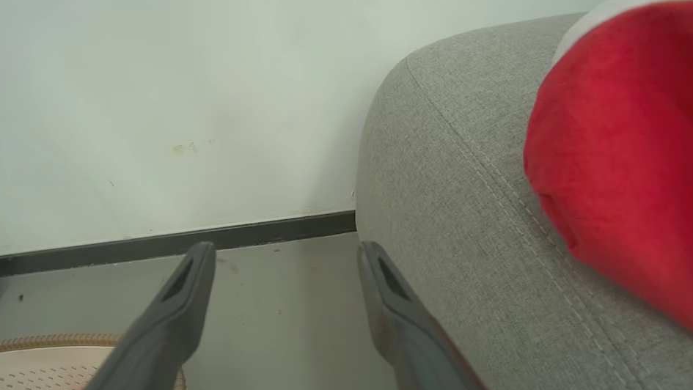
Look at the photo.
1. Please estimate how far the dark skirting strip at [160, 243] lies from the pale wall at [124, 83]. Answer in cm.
27.6
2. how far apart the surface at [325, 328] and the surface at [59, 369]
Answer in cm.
33.1
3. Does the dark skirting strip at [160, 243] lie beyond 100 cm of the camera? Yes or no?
No
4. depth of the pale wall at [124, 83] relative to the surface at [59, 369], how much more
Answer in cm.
10.4
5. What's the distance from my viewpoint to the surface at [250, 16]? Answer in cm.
40.8
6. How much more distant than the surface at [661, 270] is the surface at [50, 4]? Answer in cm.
24.1
